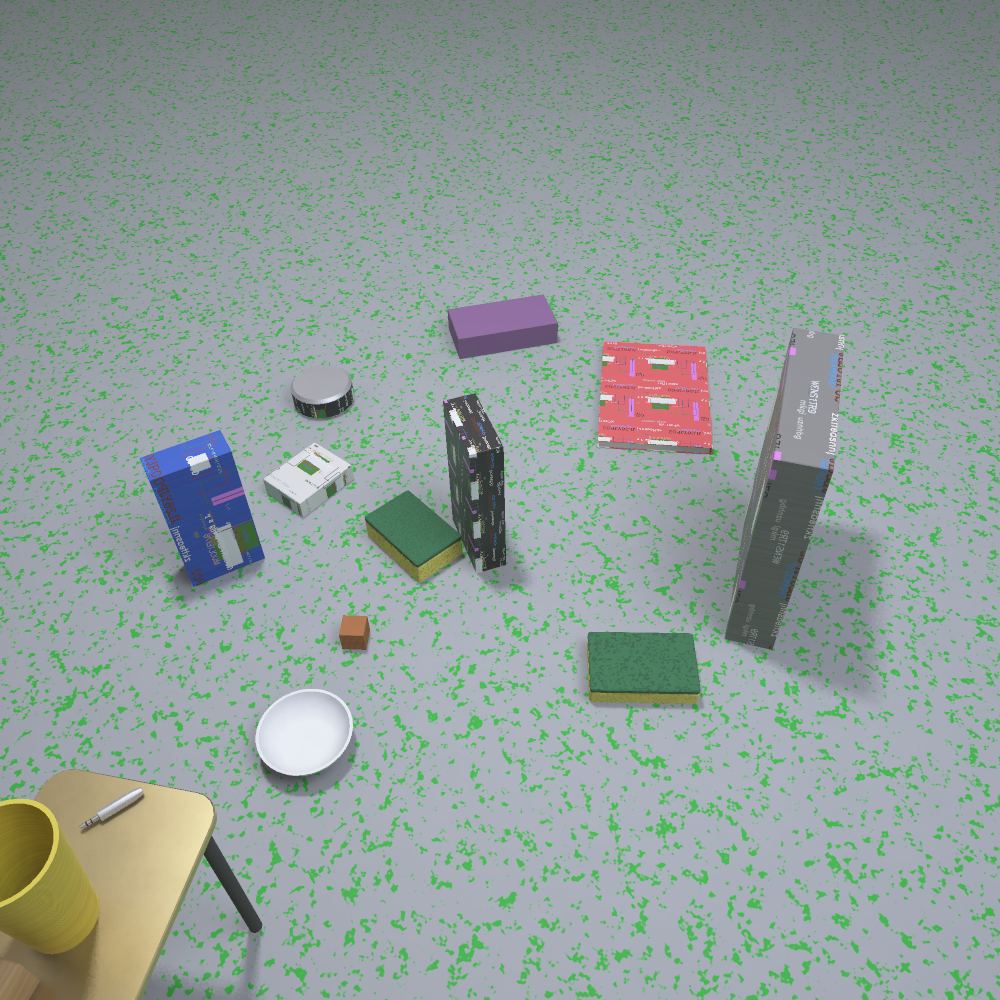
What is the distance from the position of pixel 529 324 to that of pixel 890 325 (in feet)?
1.82

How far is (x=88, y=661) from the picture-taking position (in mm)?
1004

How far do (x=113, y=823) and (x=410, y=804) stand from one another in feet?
0.99

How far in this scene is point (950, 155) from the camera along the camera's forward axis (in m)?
1.78

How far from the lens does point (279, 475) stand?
1.16m

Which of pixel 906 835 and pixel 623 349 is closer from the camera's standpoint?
pixel 906 835

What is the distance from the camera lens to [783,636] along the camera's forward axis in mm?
1009

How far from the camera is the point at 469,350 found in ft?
4.45

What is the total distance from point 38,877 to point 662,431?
2.963ft

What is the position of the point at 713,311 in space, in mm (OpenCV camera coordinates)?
(334, -295, 1435)

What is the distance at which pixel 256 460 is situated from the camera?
122.0cm

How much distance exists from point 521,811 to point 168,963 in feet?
1.09

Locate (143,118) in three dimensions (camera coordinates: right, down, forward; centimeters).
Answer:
(-76.2, -81.6, 196.1)

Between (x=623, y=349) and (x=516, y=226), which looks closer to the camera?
(x=623, y=349)

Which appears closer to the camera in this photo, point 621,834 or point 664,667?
point 621,834

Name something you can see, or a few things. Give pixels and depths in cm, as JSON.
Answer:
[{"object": "cube", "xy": [354, 632], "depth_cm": 99.1}, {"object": "box", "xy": [476, 481], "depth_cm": 97.0}]

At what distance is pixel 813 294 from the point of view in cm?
146.1

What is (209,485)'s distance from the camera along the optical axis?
988 mm
